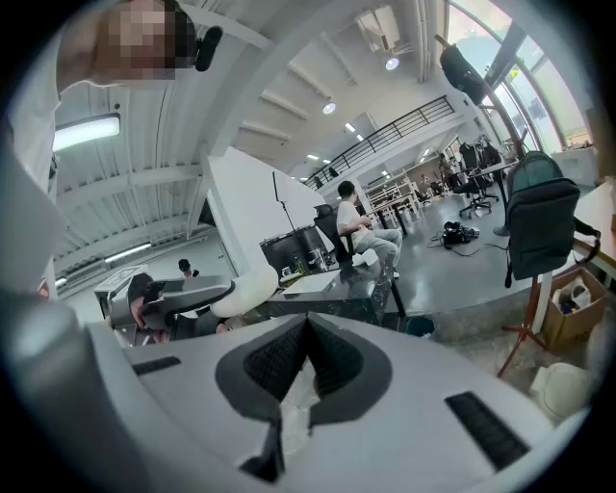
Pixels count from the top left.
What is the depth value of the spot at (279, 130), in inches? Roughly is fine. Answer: 225 in, roughly.
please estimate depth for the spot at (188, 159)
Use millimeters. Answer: I'd say 1629 mm.
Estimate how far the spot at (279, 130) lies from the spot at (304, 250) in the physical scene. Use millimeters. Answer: approx 6289 mm
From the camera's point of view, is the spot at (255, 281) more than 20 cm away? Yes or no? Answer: No.
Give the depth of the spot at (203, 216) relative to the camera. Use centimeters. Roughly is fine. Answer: It's roughly 316 cm from the lens.
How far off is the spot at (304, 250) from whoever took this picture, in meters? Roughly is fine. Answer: Maybe 2.85 m.
